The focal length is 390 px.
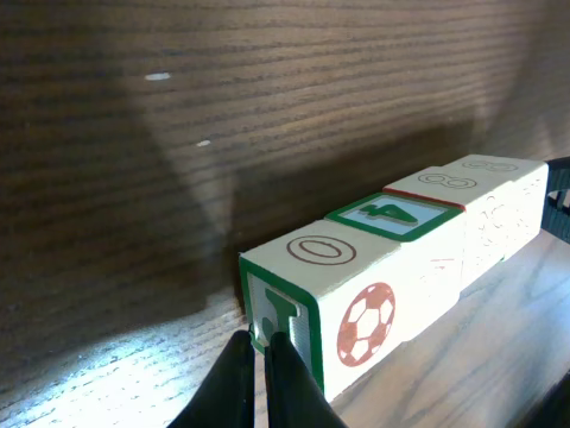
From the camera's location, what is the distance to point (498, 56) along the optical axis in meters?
0.17

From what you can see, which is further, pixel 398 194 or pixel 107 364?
pixel 398 194

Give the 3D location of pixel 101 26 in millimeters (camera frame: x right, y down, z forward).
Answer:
(-35, -36, 71)

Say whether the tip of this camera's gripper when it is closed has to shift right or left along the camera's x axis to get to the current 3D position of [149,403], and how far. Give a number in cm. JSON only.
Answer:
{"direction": "left", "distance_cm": 2.9}

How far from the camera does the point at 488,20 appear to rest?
0.15 m

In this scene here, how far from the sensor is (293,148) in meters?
0.11

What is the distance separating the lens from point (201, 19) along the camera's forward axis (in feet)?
0.27

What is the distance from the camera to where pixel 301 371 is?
0.236 ft

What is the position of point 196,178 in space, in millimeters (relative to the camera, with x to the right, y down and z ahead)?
(-21, -8, 92)

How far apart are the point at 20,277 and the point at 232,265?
50mm

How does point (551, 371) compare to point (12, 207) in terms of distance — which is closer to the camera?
point (12, 207)

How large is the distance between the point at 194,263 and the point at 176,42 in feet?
0.17

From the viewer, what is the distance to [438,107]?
148 millimetres

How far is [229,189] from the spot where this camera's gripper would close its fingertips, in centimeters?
4.1

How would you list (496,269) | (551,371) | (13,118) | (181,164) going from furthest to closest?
(551,371) → (496,269) → (181,164) → (13,118)

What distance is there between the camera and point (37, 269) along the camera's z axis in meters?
0.07

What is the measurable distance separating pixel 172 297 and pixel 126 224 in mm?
24

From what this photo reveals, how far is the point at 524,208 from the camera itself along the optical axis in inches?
5.51

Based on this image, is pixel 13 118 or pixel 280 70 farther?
pixel 280 70

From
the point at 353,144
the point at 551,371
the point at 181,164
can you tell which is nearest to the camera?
the point at 181,164

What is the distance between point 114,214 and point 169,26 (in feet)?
0.14

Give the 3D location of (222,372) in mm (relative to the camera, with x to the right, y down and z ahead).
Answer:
(-12, 29, 70)

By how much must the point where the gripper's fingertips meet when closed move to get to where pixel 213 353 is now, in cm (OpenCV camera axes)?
(-1.3, 0.6, 1.4)

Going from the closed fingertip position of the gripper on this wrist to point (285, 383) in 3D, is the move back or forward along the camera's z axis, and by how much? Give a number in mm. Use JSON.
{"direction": "back", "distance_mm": 28}

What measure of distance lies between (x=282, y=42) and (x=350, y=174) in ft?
0.15

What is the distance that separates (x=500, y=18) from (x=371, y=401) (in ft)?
0.56

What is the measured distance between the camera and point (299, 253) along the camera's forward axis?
97 mm
